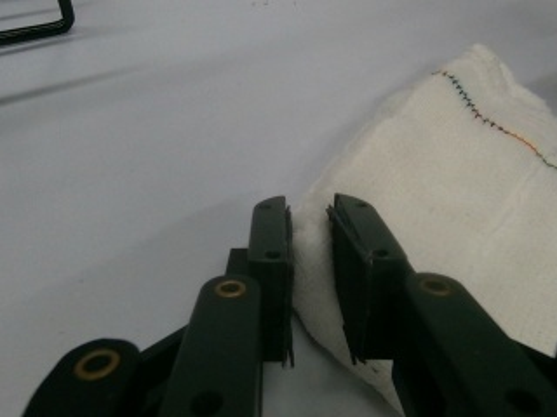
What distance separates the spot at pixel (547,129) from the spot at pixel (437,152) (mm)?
Straight line: 60 millimetres.
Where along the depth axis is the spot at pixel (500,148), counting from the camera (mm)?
Roughly 129 millimetres from the viewpoint.
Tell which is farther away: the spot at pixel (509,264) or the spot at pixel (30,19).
The spot at pixel (30,19) is more distant.
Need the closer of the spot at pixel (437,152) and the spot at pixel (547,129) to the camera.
Closer: the spot at pixel (437,152)
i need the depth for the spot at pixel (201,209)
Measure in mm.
It's 118 millimetres away.
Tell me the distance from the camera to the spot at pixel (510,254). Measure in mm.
The camera is 106 millimetres from the spot at pixel (510,254).
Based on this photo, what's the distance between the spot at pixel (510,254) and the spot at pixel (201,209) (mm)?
About 91 millimetres.
